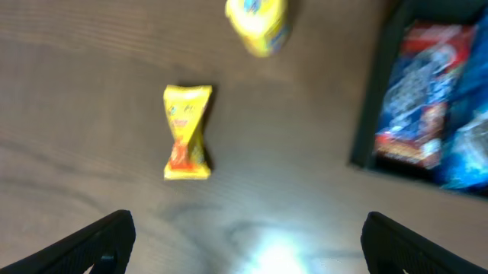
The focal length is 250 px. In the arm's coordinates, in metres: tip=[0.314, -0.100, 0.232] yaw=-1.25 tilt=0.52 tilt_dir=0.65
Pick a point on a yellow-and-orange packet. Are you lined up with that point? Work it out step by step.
Yellow-and-orange packet: at (185, 99)
Spot straight below the gripper: (278, 169)
Gap right in the image ≈ -0.122 m
Gap up in the image ≈ 0.093 m
Image right, in the arm's axes = (cos(yaw), sin(yaw)) = (cos(-1.25), sin(-1.25)) = (0.315, -0.949)
Image up, in the arm's axes = (-sin(yaw), cos(yaw)) = (0.949, 0.315)
Move = gap right × image right + gap up × image up = -0.122 × (0.315, -0.949) + 0.093 × (0.949, 0.315) = (0.050, 0.145) m
Goal = tip + move = (0.314, -0.100) + (0.050, 0.145) = (0.364, 0.045) m
Length of the move = √(0.050² + 0.145²) = 0.153 m
Lined up (within 0.02 m)? 0.153 ≥ 0.02, so no
